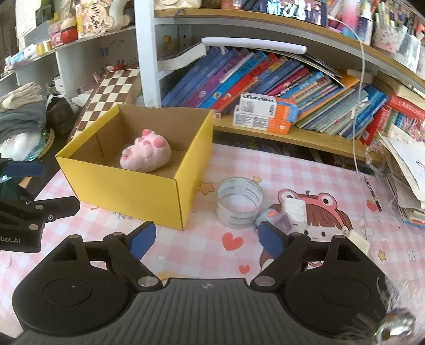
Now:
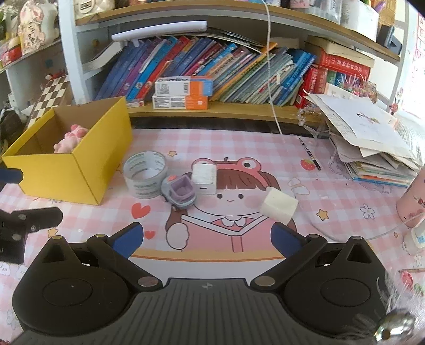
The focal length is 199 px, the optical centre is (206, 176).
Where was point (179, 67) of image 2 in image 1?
[263, 85]
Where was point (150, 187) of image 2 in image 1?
[247, 219]
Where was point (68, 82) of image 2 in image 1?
[135, 78]
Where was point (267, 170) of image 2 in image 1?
[341, 208]
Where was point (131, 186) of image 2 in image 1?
[227, 215]
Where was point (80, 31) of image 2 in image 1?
[157, 24]
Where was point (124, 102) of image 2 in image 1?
[212, 116]
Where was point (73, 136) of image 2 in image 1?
[148, 145]
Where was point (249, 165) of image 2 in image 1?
[327, 201]
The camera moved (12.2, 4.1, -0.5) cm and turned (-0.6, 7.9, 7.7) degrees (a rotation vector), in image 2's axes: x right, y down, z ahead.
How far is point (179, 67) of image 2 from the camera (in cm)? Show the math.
Same point in image 1: (263, 85)
Lens distortion: too large to triangulate
Depth ≈ 47.0 cm
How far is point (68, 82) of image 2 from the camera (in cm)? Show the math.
Same point in image 1: (135, 78)
Lens distortion: too large to triangulate
Depth ≈ 43.9 cm
